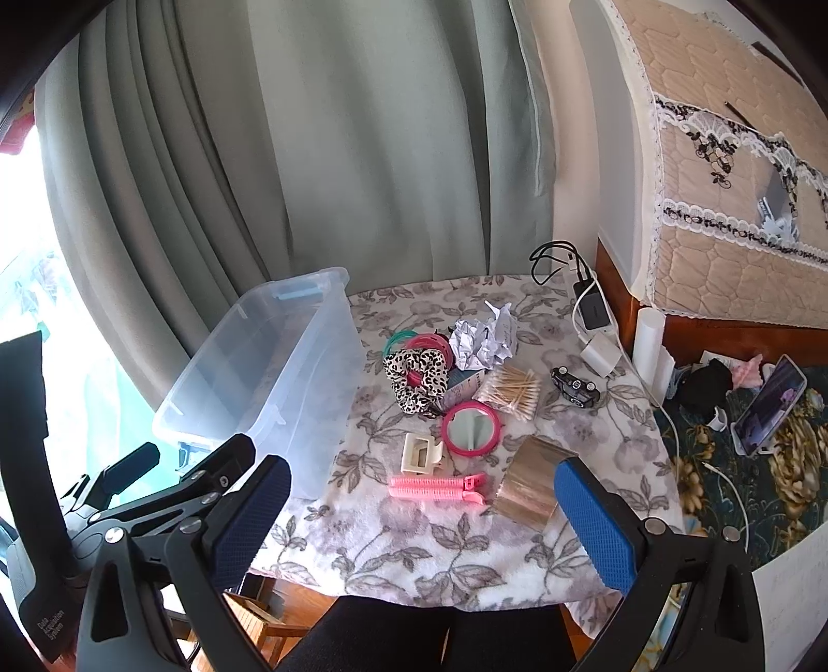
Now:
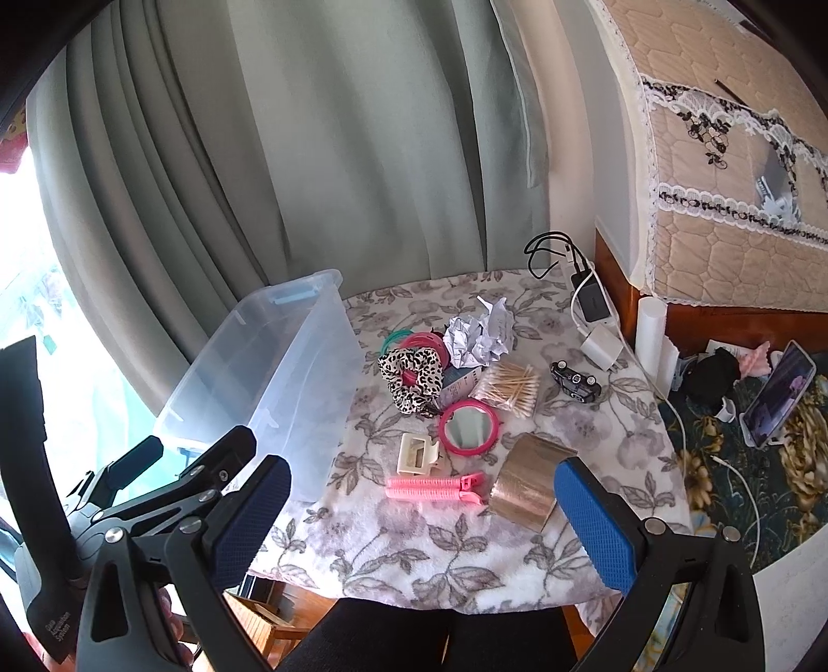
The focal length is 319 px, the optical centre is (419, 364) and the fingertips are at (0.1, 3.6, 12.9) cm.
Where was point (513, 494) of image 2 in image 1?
[517, 494]
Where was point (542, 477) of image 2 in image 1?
[544, 477]
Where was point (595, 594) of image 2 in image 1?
[593, 593]
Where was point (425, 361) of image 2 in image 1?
[431, 362]
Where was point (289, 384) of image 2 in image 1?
[297, 381]
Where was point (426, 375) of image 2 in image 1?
[432, 376]
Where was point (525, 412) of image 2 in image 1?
[526, 415]
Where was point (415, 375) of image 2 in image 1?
[421, 376]
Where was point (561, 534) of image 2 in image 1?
[560, 533]
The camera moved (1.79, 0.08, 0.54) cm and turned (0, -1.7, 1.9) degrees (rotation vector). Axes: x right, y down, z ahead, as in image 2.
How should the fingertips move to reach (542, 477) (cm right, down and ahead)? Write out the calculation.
In image 1: (544, 477)
Lens distortion: too large to triangulate
Depth ≈ 23.7 cm
Right of the camera ≈ 10.2 cm
Down from the camera ≈ 9.3 cm
Offset = (right, down, depth) - fingertips = (10.2, 9.3, 23.7) - (0.1, 3.6, 12.9) = (10.1, 5.7, 10.8) cm
Between the fingers? no
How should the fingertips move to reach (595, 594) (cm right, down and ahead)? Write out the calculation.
In image 1: (593, 593)
Lens distortion: too large to triangulate
Depth ≈ 20.4 cm
Right of the camera ≈ 16.5 cm
Down from the camera ≈ 21.6 cm
Offset = (right, down, depth) - fingertips = (16.5, 21.6, 20.4) - (0.1, 3.6, 12.9) = (16.4, 18.0, 7.5) cm
Between the fingers? no
